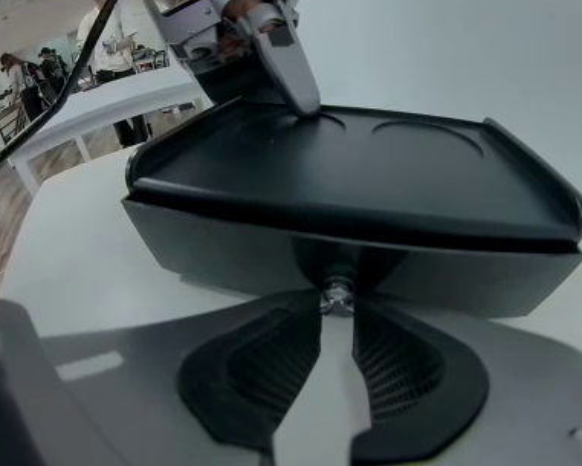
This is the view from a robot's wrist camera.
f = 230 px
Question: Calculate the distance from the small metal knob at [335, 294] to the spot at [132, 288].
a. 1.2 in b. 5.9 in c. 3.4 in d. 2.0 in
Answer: b

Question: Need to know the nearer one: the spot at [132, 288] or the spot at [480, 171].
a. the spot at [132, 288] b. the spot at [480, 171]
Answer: b

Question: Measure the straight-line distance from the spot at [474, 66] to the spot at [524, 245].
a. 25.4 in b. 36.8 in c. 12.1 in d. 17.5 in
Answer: c

